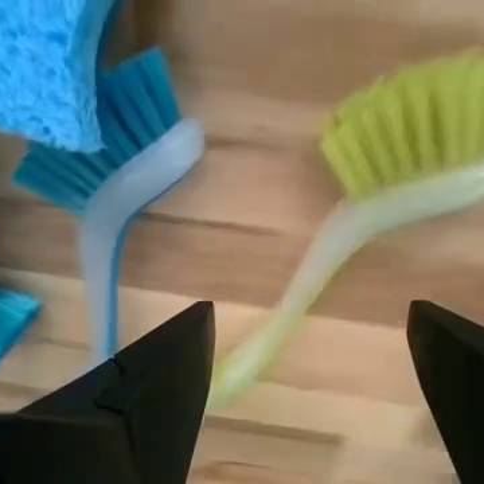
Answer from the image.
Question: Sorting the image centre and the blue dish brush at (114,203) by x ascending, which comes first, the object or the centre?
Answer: the object

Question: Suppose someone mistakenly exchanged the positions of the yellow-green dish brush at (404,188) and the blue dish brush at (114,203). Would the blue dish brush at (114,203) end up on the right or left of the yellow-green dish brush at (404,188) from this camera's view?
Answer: right

